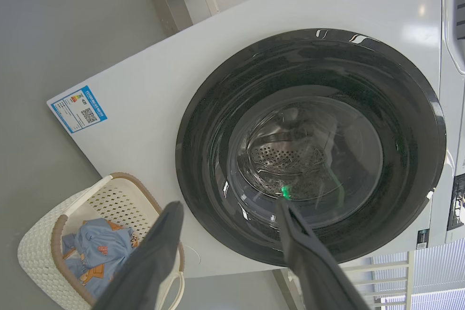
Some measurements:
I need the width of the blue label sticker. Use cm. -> About 6.4 cm
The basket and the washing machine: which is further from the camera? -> The basket
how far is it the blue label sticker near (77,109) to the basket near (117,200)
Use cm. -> About 19.5 cm
